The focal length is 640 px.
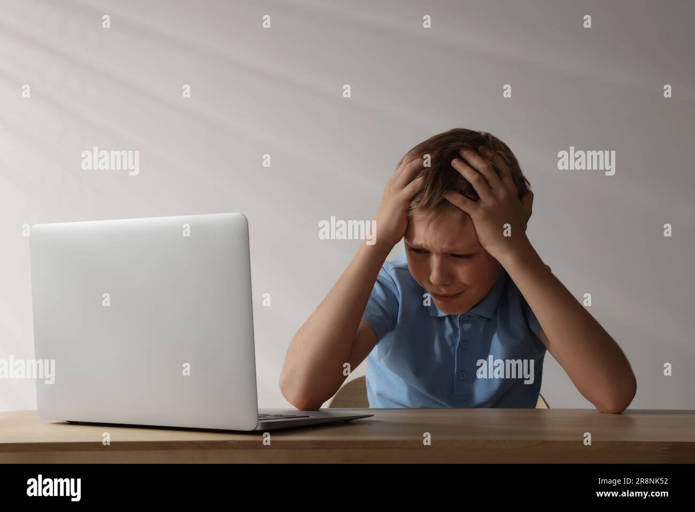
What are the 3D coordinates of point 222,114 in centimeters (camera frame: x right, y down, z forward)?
(-50, -56, 254)

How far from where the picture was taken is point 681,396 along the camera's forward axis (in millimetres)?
2354

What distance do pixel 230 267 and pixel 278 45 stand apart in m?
2.02

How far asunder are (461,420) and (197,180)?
6.26ft

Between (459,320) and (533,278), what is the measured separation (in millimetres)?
256

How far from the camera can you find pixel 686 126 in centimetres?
234

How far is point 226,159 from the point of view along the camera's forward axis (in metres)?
2.53

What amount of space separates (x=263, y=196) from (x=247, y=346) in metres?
1.85

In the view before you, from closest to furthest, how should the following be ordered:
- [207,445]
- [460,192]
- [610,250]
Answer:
[207,445] → [460,192] → [610,250]

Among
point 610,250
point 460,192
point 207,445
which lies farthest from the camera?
point 610,250

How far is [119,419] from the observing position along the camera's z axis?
0.81 m

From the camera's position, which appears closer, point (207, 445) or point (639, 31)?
point (207, 445)

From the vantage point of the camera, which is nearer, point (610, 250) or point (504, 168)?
point (504, 168)

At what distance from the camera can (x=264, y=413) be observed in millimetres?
926

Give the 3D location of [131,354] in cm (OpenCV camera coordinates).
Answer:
(-26, 12, 77)

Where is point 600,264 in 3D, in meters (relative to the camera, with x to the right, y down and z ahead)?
(0.93, 0.03, 2.35)

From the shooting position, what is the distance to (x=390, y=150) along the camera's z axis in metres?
2.46

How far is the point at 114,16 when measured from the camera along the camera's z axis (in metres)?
2.62

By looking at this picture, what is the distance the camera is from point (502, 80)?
2412 mm

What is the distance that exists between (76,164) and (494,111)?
5.53ft

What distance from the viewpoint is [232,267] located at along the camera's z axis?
705mm

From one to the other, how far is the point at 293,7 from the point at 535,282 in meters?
1.89

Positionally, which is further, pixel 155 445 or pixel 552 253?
pixel 552 253
